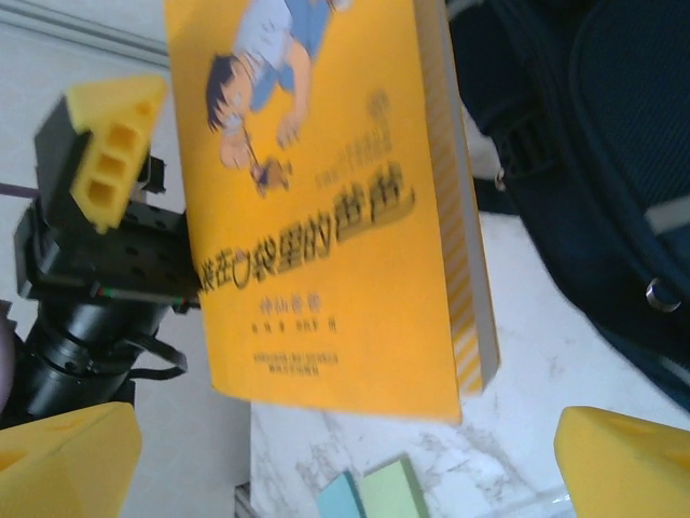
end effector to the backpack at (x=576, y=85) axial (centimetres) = 13.4
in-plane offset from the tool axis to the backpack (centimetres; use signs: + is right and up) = (+10.1, +6.1)
